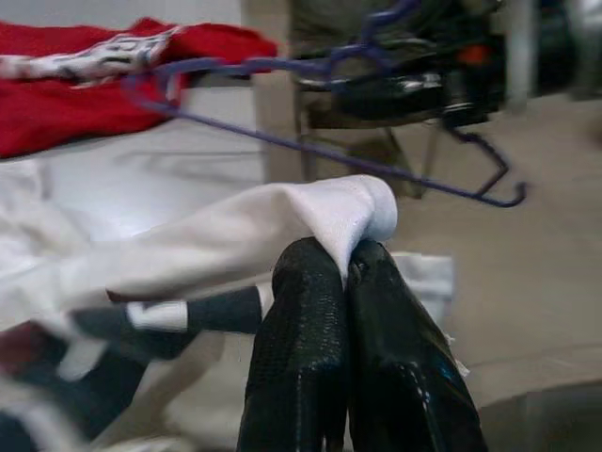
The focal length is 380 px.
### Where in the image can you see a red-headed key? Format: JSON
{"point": null}

### Of the spot at pixel [297, 325] and the spot at pixel [48, 93], which one is farther from the camera? Format: JSON
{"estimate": "spot at pixel [48, 93]"}

### Point to a white cloth, then give the depth in m. Format: JSON
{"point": [283, 221], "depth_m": 0.10}

